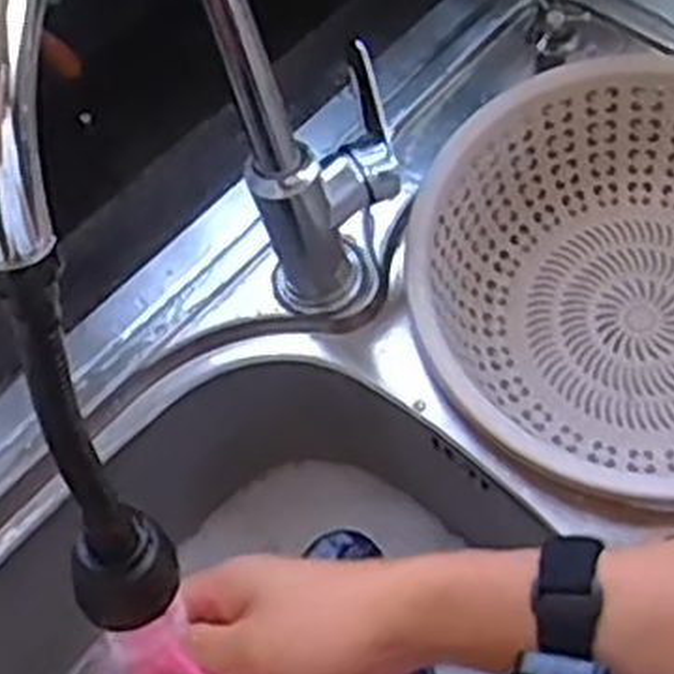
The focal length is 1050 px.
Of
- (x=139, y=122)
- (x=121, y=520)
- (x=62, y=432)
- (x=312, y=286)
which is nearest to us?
(x=62, y=432)

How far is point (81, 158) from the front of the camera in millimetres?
779

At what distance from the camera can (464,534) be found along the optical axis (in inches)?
30.11

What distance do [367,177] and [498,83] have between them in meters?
0.217

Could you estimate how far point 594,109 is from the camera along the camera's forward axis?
29.08 inches

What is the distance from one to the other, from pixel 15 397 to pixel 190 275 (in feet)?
0.414

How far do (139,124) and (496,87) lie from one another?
0.276 m

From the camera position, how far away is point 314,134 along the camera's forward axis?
0.755 metres

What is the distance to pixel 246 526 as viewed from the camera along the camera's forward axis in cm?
79.8

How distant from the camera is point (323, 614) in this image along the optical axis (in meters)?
0.459

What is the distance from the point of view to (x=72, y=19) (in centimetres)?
75.0

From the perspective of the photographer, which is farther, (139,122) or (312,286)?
(139,122)

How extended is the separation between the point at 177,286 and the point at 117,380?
0.071m

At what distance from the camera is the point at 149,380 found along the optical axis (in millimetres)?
678

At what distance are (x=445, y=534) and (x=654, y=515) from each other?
0.210m

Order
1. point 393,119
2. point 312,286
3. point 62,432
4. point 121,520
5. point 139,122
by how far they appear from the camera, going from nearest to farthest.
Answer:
point 62,432, point 121,520, point 312,286, point 393,119, point 139,122

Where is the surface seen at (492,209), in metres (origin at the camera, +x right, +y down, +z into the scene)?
(0.114, -0.093, 0.759)

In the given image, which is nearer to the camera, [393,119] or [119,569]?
[119,569]

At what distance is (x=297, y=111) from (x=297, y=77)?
3.9cm

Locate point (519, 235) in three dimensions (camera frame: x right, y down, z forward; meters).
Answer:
(0.136, -0.075, 0.773)

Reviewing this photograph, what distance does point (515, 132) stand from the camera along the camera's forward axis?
2.397 ft

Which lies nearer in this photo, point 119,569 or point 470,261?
point 119,569

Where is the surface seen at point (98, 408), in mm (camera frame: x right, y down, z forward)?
(-142, 40, 669)
